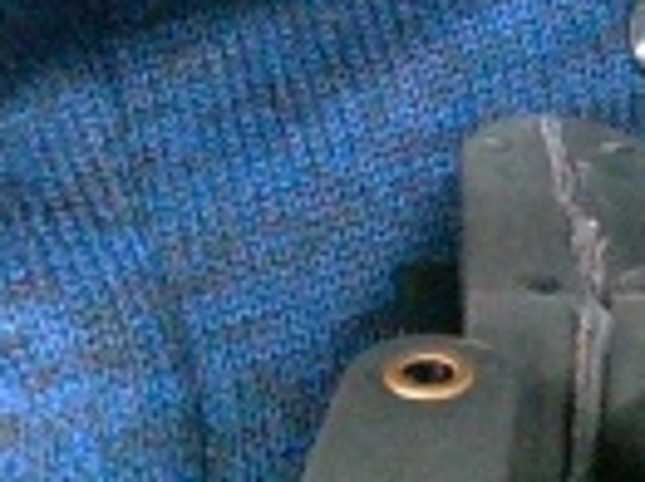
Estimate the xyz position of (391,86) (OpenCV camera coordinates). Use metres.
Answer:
(0.008, -0.017, 0.118)

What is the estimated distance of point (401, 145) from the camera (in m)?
0.115

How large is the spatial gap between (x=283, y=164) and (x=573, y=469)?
0.050 metres

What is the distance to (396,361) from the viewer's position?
0.073 metres

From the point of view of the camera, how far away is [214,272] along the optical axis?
0.117m

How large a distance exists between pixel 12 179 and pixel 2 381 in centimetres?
2.1

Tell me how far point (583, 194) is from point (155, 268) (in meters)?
0.049

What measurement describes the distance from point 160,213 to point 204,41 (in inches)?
0.77

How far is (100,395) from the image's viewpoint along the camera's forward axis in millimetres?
114

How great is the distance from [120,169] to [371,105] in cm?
2.8

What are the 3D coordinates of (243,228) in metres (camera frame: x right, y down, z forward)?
(-0.008, -0.002, 0.117)

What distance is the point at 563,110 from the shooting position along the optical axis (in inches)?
4.62

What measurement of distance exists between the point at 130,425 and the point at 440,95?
0.047 m

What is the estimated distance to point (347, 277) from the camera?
0.366ft

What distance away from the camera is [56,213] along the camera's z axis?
0.382 feet

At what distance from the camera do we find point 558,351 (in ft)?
0.255

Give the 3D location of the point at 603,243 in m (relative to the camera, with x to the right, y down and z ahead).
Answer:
(0.022, 0.000, 0.082)

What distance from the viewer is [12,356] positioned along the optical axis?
0.384 feet
